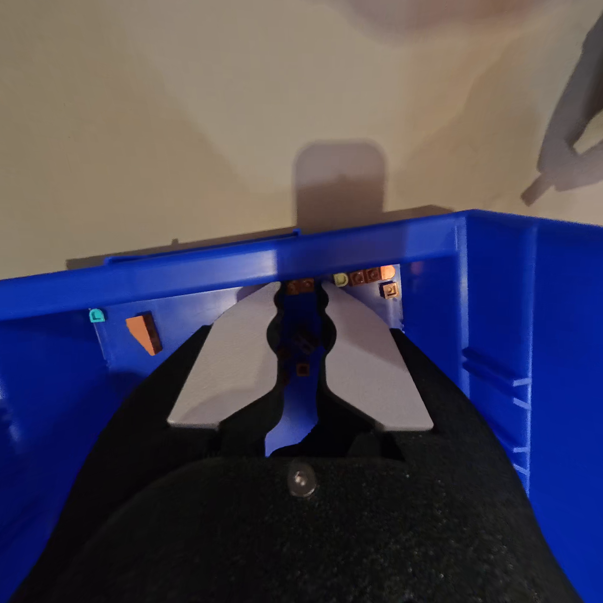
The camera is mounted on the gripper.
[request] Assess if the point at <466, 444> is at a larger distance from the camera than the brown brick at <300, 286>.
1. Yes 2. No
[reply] 2. No
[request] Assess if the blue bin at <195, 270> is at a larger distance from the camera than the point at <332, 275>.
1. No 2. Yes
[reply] 1. No
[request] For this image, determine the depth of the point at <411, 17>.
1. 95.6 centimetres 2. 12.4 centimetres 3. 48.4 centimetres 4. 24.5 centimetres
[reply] 2. 12.4 centimetres
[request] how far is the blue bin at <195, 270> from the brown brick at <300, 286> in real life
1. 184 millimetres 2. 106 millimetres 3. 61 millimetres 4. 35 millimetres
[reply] 3. 61 millimetres
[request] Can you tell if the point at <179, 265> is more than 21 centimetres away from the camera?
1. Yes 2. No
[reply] 2. No
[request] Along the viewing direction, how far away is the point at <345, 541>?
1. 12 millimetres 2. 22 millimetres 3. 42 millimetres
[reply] 3. 42 millimetres
